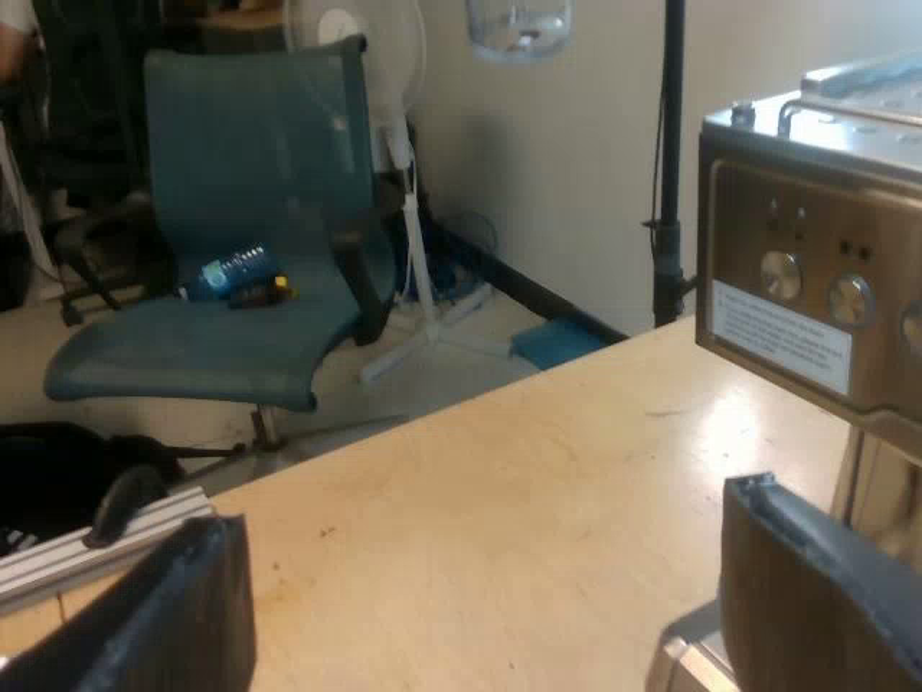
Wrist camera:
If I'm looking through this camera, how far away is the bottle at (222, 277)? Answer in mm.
1692 mm
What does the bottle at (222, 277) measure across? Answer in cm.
6.5 cm
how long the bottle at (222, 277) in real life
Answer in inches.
7.5 in
